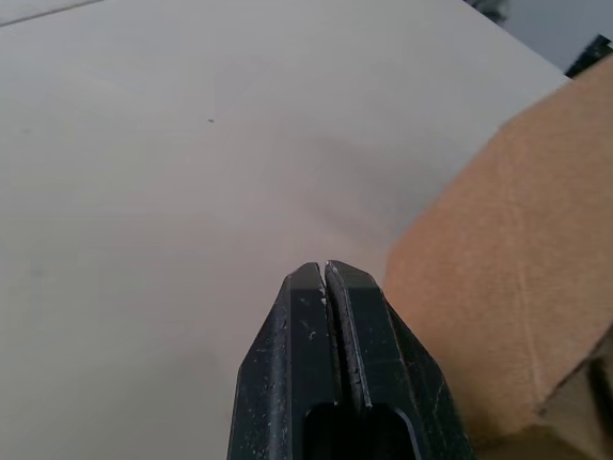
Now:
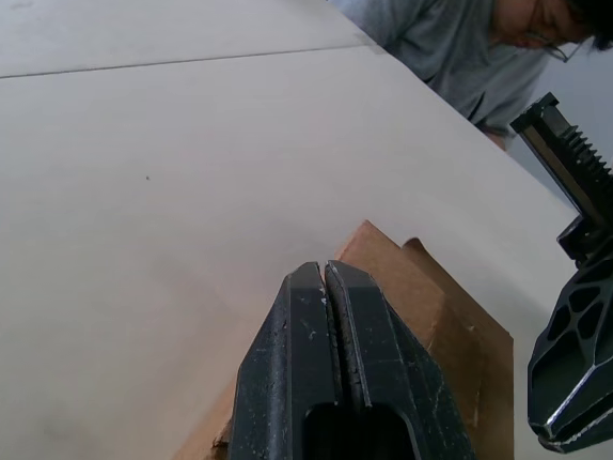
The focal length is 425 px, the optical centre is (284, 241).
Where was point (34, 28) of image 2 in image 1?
out of view
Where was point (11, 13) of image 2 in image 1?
out of view
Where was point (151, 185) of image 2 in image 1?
[223, 128]
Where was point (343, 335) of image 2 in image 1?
on the gripper
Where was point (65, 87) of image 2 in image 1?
[89, 24]
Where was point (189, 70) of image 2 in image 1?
out of view
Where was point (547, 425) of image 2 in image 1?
moved
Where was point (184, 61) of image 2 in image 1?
out of view
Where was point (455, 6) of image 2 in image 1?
out of view
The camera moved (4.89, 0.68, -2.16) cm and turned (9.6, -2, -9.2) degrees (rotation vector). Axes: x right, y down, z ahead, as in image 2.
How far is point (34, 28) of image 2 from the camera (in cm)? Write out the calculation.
Same point in image 1: out of view, so can't triangulate
Depth ≈ 23.2 cm
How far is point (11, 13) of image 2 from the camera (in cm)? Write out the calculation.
Same point in image 1: out of view, so can't triangulate
Depth ≈ 23.1 cm
